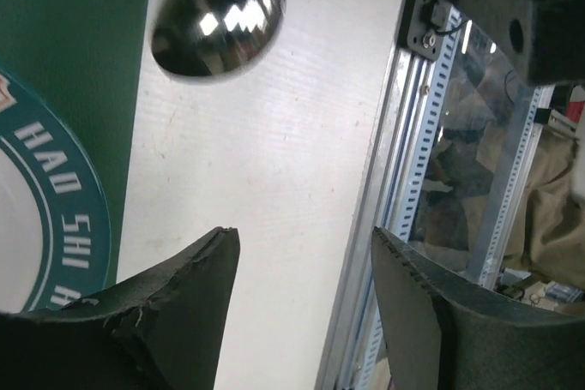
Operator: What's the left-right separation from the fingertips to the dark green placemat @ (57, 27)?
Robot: Approximately 11.9 cm to the left.
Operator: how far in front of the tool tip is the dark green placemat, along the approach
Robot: About 9.1 cm.
